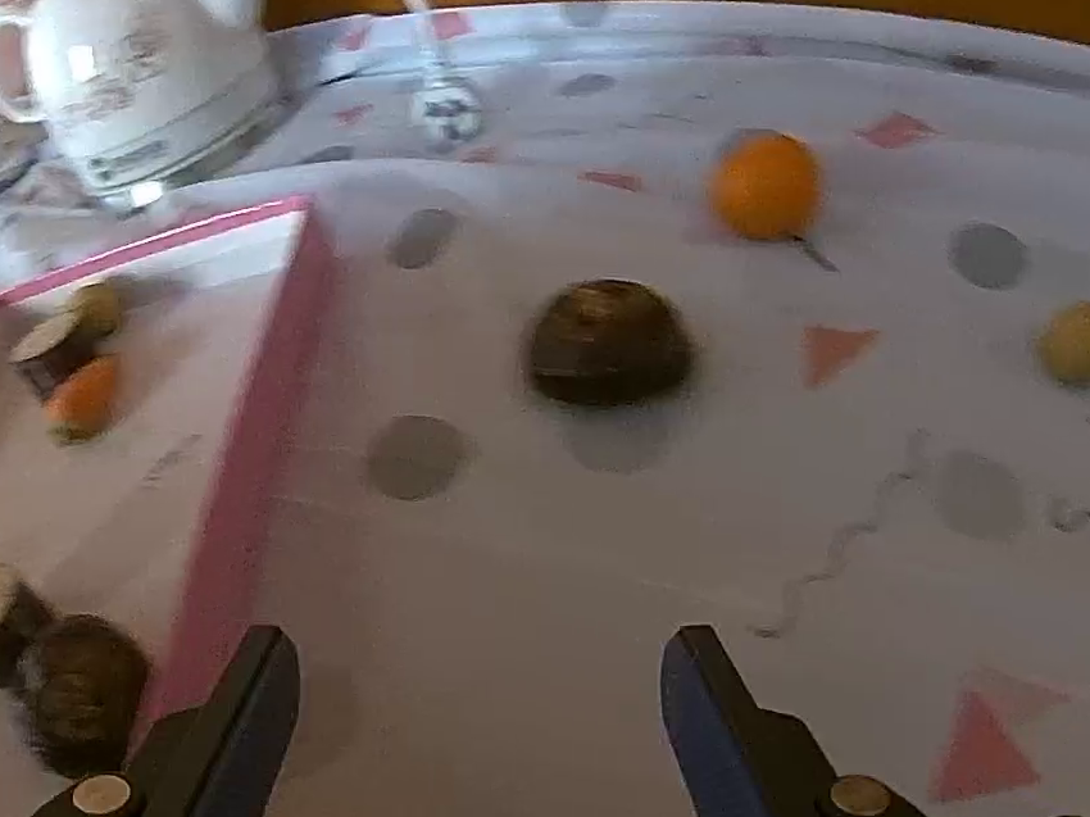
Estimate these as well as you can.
Operator: how wide would u say the dark round fruit at (608, 345) is
Answer in mm. Roughly is fine. Digits only.
Robot: 48
Operator: Depth check: which is nearer the camera, the white kettle or the pink-rimmed tray?
Robot: pink-rimmed tray
Operator: What's the camera's distance to the small yellow fruit at (1080, 343)? Answer in mm. Roughly is fine. Digits only.
Robot: 185
